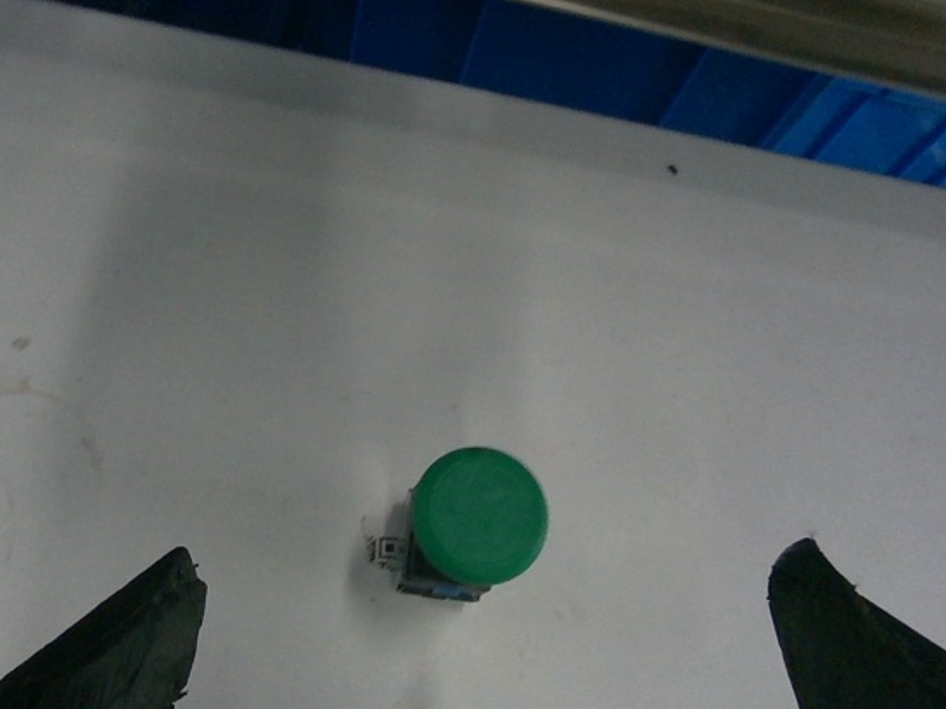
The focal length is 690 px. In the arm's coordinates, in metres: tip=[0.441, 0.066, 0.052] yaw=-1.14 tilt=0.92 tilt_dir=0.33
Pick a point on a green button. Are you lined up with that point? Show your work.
Green button: at (478, 504)
Spot straight below the gripper: (390, 645)
Gap right in the image ≈ 0.015 m
Gap up in the image ≈ 0.032 m
Image right, in the arm's axes = (cos(yaw), sin(yaw)) = (cos(-1.14), sin(-1.14)) = (0.418, -0.909)
Image up, in the arm's axes = (-sin(yaw), cos(yaw)) = (0.909, 0.418)
Move = gap right · image right + gap up · image up = 0.015 · (0.418, -0.909) + 0.032 · (0.909, 0.418) = (0.035, 0.000) m
Target = tip + move = (0.441, 0.066) + (0.035, 0.000) = (0.476, 0.066) m
Distance to move = √(0.035² + 0.000²) = 0.035 m
Lined up (within 0.02 m)? 0.035 ≥ 0.02, so no
